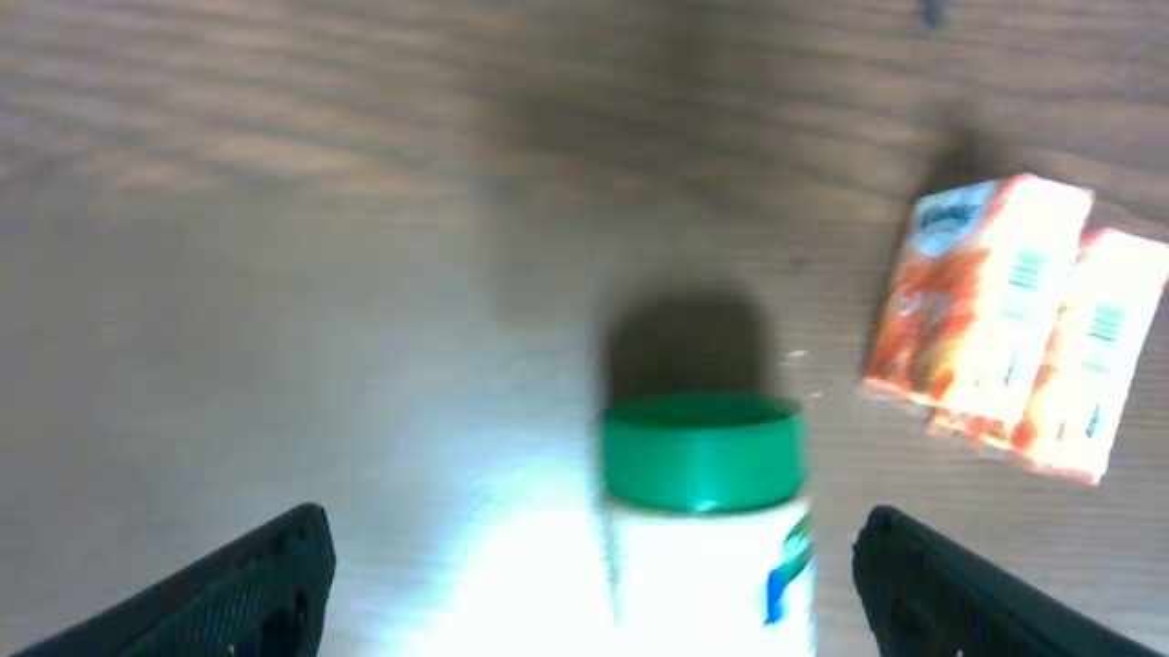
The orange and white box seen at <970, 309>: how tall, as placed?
0.053 m.
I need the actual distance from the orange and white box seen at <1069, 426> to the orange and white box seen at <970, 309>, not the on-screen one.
0.047 m.
